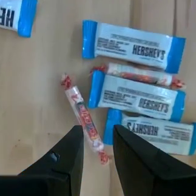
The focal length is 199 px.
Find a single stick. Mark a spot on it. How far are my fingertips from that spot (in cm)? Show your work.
Where the fingertips would meet: pixel (103, 135), depth ≈ 10.9 cm
Single stick: pixel (85, 117), depth ≈ 17.9 cm
Forward = object depth - fingertip depth = 17.9 - 10.9 = 7.0 cm
Right of the fingertips ≈ -0.9 cm
Down from the fingertips ≈ -0.5 cm
Total distance = √(forward² + right² + down²) = √(7.0² + (-0.9)² + (-0.5)²) = 7.1 cm
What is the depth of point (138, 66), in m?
0.184
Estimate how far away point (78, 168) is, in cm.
7.2
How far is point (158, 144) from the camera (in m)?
0.182
